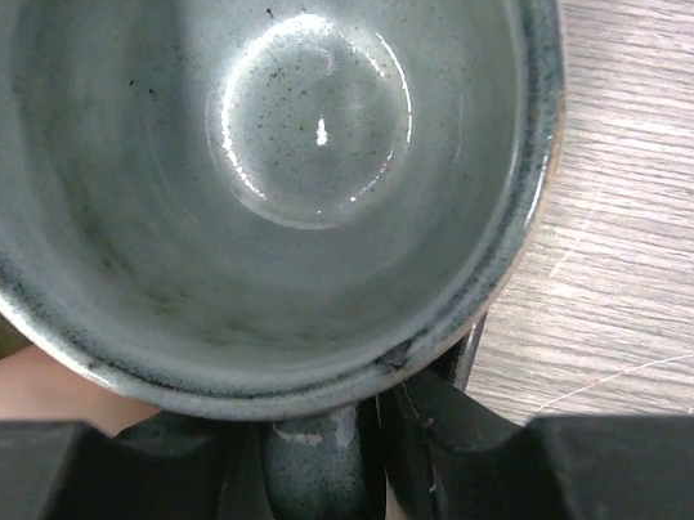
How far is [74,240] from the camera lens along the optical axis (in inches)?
3.39

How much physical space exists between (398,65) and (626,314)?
0.096 meters

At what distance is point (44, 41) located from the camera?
0.274 ft

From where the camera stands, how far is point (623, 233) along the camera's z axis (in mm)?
142

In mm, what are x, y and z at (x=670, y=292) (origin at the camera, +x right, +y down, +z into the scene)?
(92, 9, 144)

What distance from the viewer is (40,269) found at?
75mm

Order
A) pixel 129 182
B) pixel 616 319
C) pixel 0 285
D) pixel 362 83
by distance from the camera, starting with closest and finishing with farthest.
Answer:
pixel 0 285, pixel 129 182, pixel 362 83, pixel 616 319

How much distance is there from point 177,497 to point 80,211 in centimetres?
6.0

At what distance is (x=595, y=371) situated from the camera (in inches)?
5.98

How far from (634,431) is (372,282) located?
7.6cm

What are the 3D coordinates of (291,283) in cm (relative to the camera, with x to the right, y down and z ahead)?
(-1.2, 0.5, 11.3)

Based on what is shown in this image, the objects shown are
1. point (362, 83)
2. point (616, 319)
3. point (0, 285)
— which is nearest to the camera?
point (0, 285)

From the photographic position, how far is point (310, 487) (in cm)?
9.3

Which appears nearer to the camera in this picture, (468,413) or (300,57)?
(468,413)

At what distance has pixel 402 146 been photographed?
12.7 centimetres

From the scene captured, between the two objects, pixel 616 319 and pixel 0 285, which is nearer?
pixel 0 285

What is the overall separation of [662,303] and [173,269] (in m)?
0.134

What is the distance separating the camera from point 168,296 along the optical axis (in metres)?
0.094

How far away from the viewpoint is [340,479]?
0.309 feet

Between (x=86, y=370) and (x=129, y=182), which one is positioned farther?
(x=129, y=182)

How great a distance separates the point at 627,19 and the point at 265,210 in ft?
0.337

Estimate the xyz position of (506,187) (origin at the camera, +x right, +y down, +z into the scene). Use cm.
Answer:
(2.1, -1.0, 6.8)

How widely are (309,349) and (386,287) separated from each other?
0.083 ft
